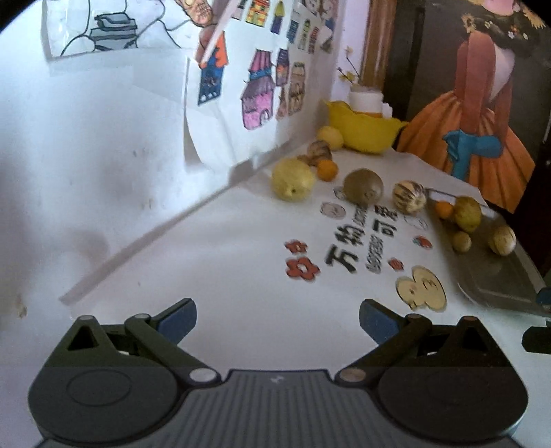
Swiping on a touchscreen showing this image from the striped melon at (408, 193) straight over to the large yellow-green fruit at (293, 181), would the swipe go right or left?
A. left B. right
A
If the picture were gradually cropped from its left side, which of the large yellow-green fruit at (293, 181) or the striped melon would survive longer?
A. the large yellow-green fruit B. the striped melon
B
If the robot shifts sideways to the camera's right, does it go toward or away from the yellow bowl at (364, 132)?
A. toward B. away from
A
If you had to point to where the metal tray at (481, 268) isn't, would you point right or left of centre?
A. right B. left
B
